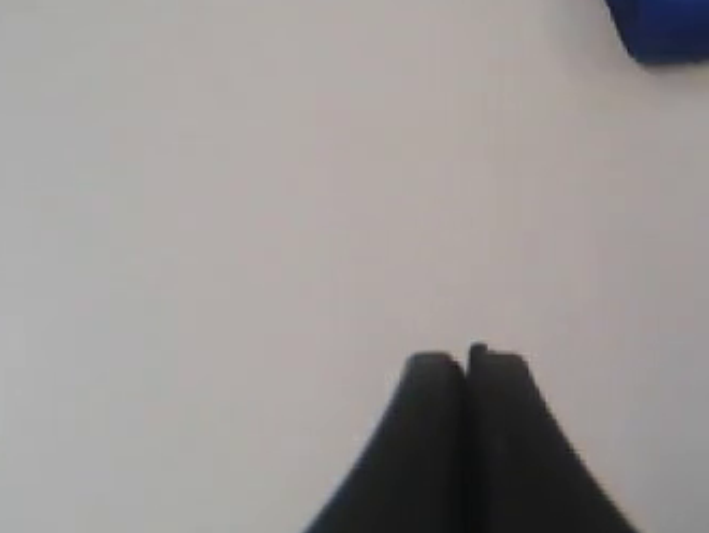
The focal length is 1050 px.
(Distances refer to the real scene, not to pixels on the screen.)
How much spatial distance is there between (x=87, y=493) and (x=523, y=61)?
204mm

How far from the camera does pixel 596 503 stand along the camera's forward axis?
86 millimetres

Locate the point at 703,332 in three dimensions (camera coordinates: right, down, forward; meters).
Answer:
(0.100, 0.019, 0.301)

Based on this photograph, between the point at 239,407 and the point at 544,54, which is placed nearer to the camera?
the point at 239,407

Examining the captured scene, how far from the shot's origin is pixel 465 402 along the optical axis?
10.3cm

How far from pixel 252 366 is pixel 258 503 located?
1.64 inches

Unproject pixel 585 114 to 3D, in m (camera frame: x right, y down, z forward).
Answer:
(0.080, -0.052, 0.358)

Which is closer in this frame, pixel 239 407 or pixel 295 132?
pixel 239 407

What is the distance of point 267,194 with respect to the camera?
1.149ft

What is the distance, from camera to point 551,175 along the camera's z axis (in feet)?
1.126

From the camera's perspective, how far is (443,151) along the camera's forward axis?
0.355 m

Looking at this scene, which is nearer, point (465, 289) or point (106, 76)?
point (465, 289)

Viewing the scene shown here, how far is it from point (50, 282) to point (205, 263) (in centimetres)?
4.7

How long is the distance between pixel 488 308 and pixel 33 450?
0.429ft

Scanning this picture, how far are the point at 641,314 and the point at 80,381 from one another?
0.161m

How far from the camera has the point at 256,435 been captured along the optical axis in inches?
11.70

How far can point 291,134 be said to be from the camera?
1.203 feet

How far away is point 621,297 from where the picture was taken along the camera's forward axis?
31.1 centimetres

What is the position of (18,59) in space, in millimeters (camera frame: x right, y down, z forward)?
(-126, -78, 406)

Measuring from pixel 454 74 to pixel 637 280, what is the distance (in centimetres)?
10.9

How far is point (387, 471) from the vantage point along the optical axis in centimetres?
9.2
